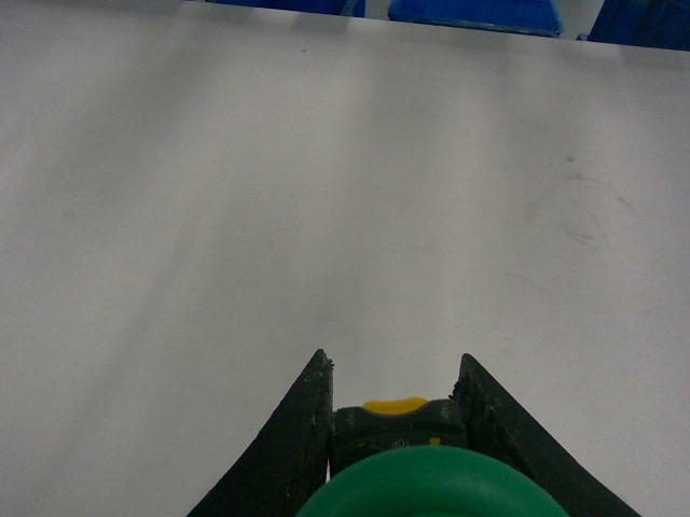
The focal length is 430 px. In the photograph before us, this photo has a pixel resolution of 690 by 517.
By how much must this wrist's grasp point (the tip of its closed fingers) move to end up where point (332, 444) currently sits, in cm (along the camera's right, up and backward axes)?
(-1.3, -1.1, 1.8)

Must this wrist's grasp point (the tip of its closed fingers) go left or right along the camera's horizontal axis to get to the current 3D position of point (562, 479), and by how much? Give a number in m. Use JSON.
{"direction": "right", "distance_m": 0.022}

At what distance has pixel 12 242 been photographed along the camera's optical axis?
0.911 ft

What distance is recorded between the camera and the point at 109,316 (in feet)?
0.811

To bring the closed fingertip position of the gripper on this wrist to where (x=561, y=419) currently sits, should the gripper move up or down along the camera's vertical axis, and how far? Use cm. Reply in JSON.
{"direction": "down", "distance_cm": 5.5}

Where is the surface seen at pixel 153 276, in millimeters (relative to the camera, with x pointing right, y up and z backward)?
(-122, -5, -263)

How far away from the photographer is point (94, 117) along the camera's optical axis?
0.352 metres

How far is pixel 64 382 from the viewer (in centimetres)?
22.4

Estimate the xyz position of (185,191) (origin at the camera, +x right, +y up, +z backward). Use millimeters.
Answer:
(-118, 54, -304)

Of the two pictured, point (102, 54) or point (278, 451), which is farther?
point (102, 54)

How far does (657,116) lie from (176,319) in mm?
405

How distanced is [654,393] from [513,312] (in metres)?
0.082

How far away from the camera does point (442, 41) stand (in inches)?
16.39

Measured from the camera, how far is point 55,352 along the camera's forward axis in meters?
0.234

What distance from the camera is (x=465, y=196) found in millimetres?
306

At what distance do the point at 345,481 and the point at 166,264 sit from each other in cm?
23.7

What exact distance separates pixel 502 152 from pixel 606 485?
0.232 metres

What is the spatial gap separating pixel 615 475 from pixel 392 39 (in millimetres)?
397

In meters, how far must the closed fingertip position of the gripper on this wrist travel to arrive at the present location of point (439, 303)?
0.159

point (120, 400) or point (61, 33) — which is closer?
point (120, 400)

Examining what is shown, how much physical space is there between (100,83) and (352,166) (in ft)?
0.811

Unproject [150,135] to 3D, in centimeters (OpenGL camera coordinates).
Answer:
(-16.1, 10.5, -34.0)

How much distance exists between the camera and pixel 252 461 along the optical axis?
65 mm

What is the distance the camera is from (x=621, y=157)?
33.1 centimetres

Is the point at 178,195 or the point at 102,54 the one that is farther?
the point at 102,54

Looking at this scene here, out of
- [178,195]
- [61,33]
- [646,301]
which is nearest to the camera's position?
[646,301]

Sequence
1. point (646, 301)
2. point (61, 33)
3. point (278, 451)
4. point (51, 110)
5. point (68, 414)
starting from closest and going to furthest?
point (278, 451), point (68, 414), point (646, 301), point (51, 110), point (61, 33)
